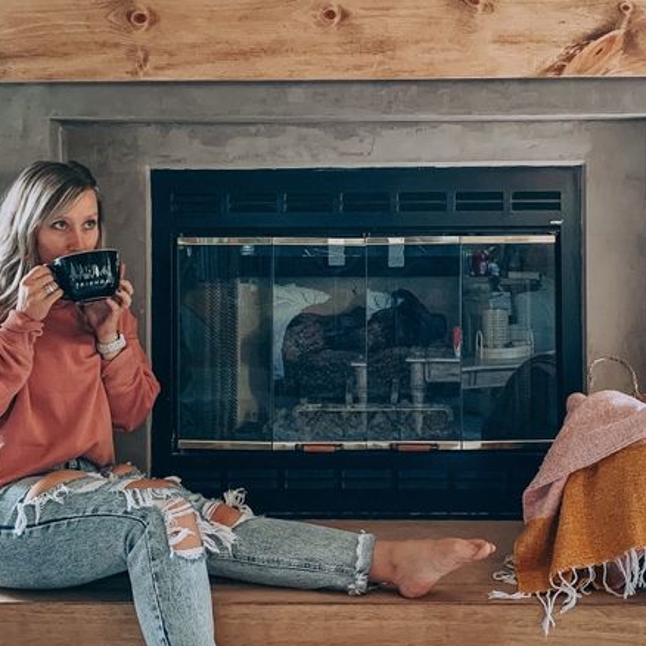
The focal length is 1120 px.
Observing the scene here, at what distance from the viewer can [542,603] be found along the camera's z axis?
6.19 ft

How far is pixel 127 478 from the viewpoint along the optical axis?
2086 millimetres

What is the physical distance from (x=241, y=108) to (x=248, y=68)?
0.12 metres

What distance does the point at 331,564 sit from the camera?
76.4 inches

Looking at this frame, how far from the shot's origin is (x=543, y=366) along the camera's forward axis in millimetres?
2471

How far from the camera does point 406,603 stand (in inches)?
74.4

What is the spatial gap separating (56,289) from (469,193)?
37.2 inches

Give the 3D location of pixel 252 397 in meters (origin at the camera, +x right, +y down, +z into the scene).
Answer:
(-0.16, 0.17, 2.51)

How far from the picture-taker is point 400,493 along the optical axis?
2499 millimetres

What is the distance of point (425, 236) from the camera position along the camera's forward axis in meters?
2.44

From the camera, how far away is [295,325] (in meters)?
2.49

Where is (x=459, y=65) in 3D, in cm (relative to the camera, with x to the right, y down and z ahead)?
(28, -52, 226)

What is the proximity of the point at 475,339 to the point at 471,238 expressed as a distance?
0.74ft

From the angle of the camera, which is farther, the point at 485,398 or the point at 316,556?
the point at 485,398

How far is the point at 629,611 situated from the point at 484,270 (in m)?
0.85

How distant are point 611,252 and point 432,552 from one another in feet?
2.85

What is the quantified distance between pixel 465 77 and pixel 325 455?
0.87 metres

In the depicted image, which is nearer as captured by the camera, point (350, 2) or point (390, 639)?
point (390, 639)

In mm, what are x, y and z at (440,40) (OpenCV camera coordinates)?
(237, -570, 2260)

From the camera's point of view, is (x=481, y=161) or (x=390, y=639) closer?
(x=390, y=639)

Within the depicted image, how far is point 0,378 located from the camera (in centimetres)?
189
